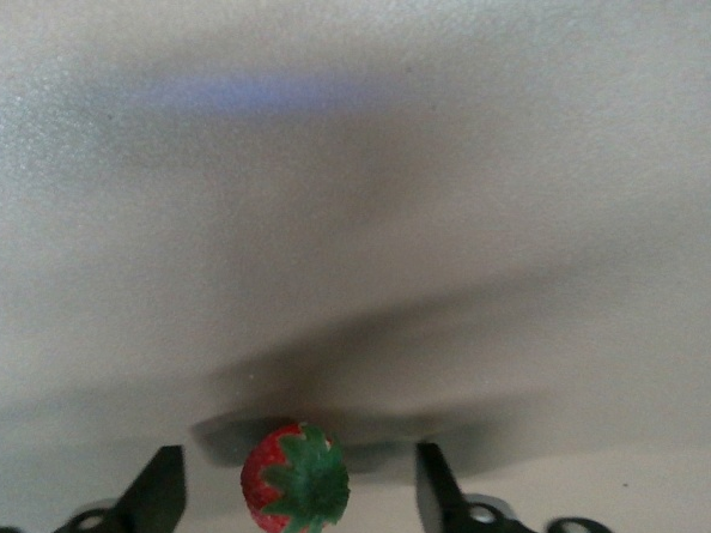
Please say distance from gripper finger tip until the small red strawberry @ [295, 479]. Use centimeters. Roughly 3.2 centimeters.
